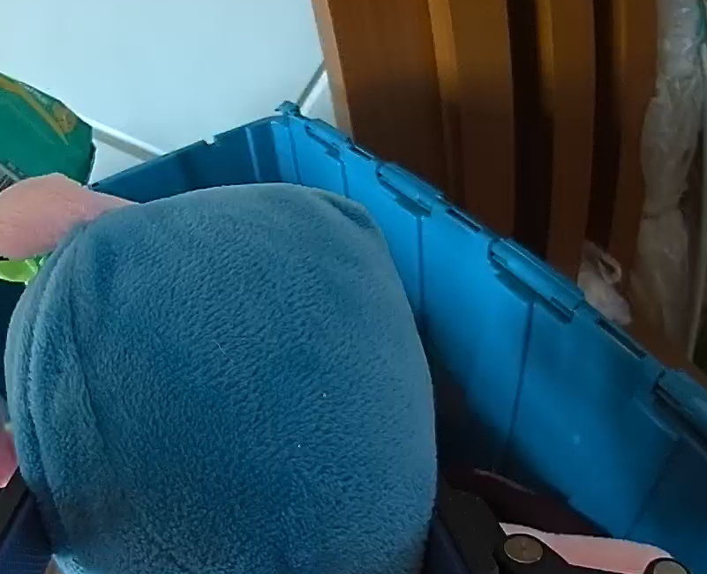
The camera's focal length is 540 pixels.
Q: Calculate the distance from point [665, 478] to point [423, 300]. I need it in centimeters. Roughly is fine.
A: 21 centimeters.
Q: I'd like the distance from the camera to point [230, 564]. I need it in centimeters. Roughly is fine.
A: 8 centimeters.
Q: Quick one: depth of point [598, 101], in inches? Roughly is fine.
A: 27 inches.
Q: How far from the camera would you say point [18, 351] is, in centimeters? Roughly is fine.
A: 9 centimeters.
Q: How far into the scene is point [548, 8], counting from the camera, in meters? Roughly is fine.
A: 0.57 meters.
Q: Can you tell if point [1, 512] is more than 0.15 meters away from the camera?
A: No.
